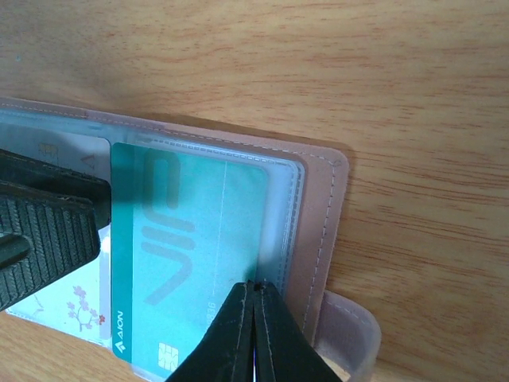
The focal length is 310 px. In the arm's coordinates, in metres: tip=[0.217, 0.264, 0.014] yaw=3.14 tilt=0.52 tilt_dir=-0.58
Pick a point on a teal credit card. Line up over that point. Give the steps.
Teal credit card: pixel (187, 255)
Going straight down, the gripper lands at: (263, 289)
Error right in the image ≈ -0.023 m
Error up in the image ≈ 0.012 m
Image right, in the arm's axes = (cos(yaw), sin(yaw)) = (cos(3.14), sin(3.14)) = (-1.000, 0.002)
Image up, in the arm's axes = (-sin(yaw), cos(yaw)) = (-0.002, -1.000)
Move = error right * image right + error up * image up = -0.023 * (-1.000, 0.002) + 0.012 * (-0.002, -1.000) = (0.023, -0.012) m
Target = tip + move = (0.217, 0.264) + (0.023, -0.012) = (0.240, 0.252) m
Length of the move = sqrt(0.023^2 + (-0.012)^2) = 0.026 m
Lined up already (within 0.02 m)? 0.026 >= 0.02, so no
